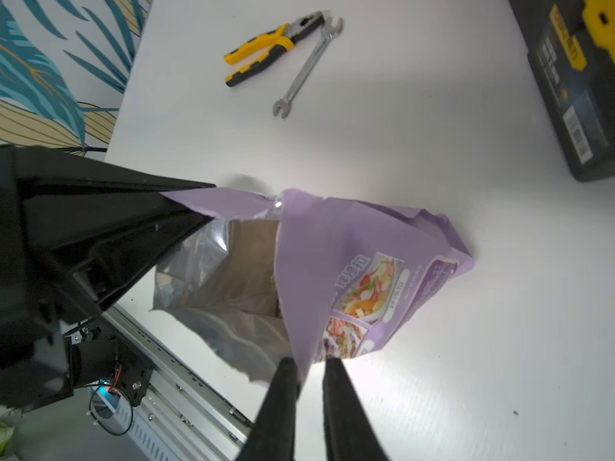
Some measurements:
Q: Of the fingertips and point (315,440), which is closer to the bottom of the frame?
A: point (315,440)
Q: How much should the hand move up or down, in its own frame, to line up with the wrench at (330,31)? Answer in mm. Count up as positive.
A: +139
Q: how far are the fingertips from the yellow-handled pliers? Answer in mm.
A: 421
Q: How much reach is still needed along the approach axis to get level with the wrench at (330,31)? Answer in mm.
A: 378
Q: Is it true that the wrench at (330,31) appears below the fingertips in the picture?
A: no
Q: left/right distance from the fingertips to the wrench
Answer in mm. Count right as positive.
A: +25
